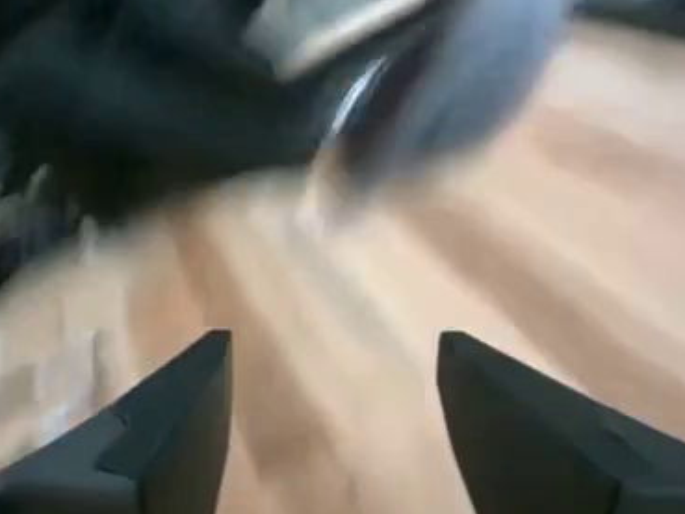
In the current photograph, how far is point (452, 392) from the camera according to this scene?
0.101 metres

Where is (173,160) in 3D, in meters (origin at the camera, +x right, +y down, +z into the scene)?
(-0.044, -0.025, 0.153)

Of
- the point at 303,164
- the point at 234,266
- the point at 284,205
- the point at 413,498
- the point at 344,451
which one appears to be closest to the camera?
the point at 303,164

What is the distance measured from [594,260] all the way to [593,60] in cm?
19.7

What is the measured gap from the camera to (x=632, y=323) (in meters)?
0.262

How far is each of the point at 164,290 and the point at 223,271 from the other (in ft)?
0.138

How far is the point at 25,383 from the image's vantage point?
0.353 metres

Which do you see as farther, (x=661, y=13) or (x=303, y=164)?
(x=661, y=13)

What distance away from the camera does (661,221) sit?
0.299m

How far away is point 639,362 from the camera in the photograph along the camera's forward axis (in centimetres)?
24.8

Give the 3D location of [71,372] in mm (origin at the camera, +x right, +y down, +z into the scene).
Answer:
(-163, 69, 347)

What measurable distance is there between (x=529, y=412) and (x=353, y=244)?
0.283m

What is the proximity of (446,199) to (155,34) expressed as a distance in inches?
9.28

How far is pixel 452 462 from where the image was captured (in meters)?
0.239

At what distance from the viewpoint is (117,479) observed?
5.5 centimetres

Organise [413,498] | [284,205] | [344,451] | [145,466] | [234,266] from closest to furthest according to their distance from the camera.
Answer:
[145,466] → [413,498] → [344,451] → [234,266] → [284,205]

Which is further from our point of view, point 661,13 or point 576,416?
point 661,13

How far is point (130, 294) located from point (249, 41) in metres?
0.273

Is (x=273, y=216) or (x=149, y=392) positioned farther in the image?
(x=273, y=216)

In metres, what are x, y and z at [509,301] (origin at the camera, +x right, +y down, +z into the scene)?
(0.077, 0.021, 0.291)

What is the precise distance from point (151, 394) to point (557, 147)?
0.338 metres

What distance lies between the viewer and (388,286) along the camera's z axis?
0.322 meters

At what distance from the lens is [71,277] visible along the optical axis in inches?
16.94
